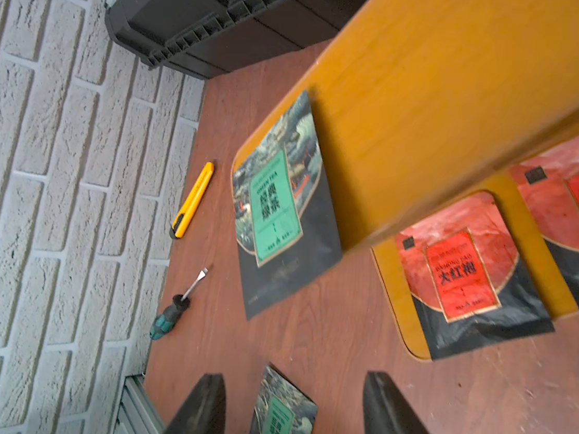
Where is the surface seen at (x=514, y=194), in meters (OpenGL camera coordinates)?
(0.146, 0.014, -0.223)

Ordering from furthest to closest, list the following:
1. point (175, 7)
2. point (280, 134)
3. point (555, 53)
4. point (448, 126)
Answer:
point (175, 7) > point (280, 134) > point (448, 126) > point (555, 53)

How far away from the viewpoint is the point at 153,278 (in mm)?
714

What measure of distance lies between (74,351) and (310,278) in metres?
0.654

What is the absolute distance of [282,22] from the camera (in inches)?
14.40

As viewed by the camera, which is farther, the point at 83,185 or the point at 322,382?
the point at 83,185

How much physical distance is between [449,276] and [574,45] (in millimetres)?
171

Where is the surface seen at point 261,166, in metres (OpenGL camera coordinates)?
(-0.016, 0.027, -0.199)

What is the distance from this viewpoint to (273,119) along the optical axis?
0.203m

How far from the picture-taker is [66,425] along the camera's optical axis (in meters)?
0.649

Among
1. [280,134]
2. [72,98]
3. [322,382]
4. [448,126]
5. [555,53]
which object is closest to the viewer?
[555,53]

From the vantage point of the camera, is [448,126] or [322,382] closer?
[448,126]

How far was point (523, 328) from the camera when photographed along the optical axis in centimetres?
20.6

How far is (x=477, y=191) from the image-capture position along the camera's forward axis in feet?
0.788

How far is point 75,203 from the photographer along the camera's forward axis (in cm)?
61.1

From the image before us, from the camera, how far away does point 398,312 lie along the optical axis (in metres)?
0.274

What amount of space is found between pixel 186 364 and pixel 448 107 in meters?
0.531

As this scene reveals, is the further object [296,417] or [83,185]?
[83,185]

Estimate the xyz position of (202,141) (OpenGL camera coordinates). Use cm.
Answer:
(-15.6, 12.7, -62.8)

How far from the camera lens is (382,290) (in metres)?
0.299

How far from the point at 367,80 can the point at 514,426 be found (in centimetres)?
21.3

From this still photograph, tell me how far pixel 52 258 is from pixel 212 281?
29.5 cm

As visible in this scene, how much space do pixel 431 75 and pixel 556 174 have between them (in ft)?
0.427
